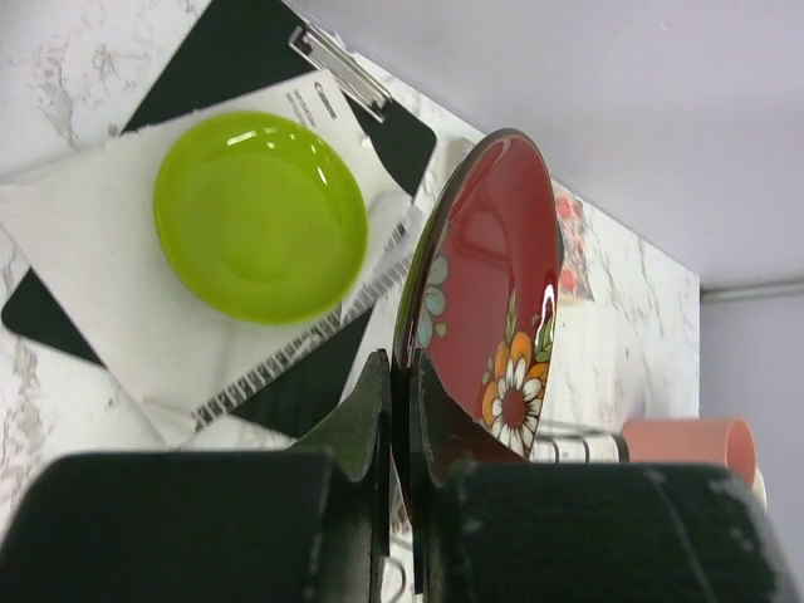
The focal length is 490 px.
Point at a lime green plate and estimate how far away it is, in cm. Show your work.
Position in the image: (260, 207)
Opposite edges: (155, 217), (367, 217)
Apparent size = 367 − 155 = 212 px
Actual size ≈ 15.1 cm
Depth = focal length × actual size / apparent size = 490 × 15.1 / 212 = 34.9 cm
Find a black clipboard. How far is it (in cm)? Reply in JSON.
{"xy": [235, 53], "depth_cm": 36.3}
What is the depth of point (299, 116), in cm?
38.4
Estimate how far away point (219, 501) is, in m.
0.032
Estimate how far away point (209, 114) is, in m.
0.343
